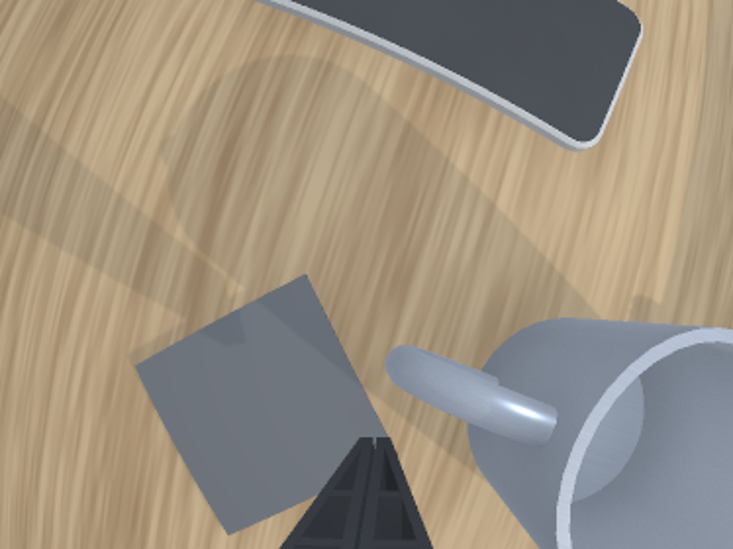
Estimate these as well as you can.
Operator: Out of the mug @ column 649, row 463 and the spot at column 671, row 97, which one is the farther away?
Robot: spot at column 671, row 97
Operator: Distance of the tile @ column 261, row 404 from the lens (mm)? Digits only.
Robot: 168
Operator: depth from camera for the spot at column 222, row 273
In mm, please. Digits only.
Robot: 175
Operator: what is distance between the tile @ column 261, row 404 and the phone @ column 445, row 2
In mm, please. Digits only.
Robot: 160
Operator: In three-dimensional space, how far apart are the mug @ column 649, row 463 and the spot at column 320, row 49 (mm)? Digits only.
Robot: 194
Operator: depth of the spot at column 320, row 49
In mm, please. Digits only.
Robot: 180
